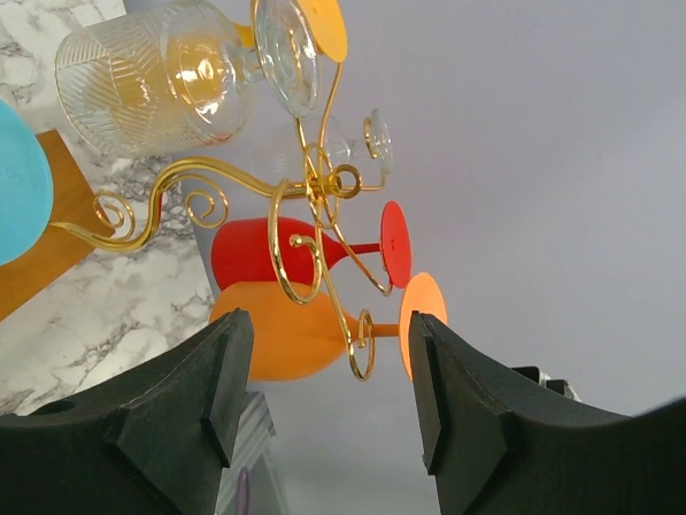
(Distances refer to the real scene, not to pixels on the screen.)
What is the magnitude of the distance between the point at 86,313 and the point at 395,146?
40.7 cm

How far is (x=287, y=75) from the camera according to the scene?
0.212 m

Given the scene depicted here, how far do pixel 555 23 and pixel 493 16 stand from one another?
0.064 m

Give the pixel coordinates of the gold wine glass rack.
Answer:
(320, 190)

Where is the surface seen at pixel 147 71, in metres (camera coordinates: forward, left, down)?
(0.221, 0.095, -0.091)

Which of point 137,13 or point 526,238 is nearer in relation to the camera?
point 137,13

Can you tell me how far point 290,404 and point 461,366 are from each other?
73.0cm

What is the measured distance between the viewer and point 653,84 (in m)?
0.454

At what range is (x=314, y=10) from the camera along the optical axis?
0.944 ft

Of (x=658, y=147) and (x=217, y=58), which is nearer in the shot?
(x=217, y=58)

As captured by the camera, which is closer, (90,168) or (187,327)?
(90,168)

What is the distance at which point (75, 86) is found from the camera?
0.757 feet

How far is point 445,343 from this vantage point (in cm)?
10.9

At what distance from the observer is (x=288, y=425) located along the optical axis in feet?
2.607

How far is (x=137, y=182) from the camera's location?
0.573 meters

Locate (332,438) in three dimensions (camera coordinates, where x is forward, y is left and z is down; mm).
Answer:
(771, 18, 313)

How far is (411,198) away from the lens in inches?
23.00

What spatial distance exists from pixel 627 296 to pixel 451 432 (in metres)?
0.551
